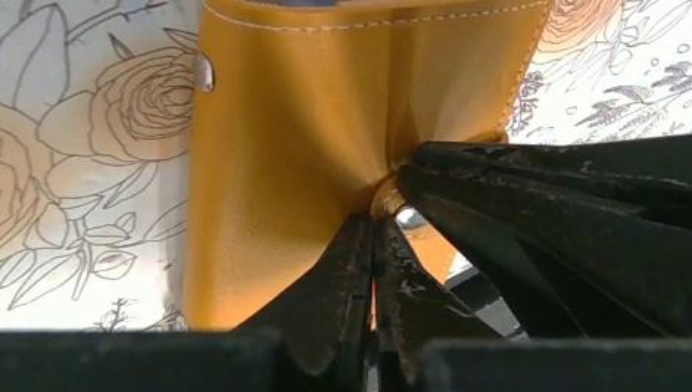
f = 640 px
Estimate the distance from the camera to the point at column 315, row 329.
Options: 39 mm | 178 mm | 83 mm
83 mm
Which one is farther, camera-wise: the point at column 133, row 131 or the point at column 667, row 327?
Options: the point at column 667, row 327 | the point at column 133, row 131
the point at column 133, row 131
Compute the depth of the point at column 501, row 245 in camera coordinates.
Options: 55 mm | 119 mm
119 mm
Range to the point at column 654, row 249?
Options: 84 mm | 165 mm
84 mm
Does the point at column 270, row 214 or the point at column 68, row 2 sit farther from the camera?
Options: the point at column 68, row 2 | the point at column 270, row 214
the point at column 270, row 214
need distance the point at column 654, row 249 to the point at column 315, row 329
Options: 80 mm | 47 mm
47 mm
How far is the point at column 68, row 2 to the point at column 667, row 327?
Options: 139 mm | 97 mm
97 mm
